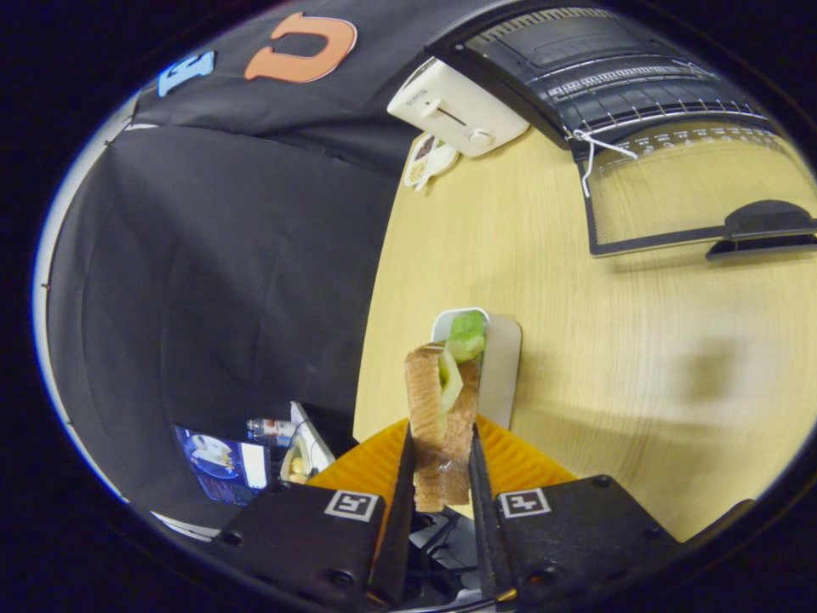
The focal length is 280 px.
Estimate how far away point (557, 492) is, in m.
0.064
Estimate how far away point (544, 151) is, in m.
0.227
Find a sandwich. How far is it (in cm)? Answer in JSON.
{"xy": [432, 426], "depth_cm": 11.6}
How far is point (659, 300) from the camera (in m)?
0.138
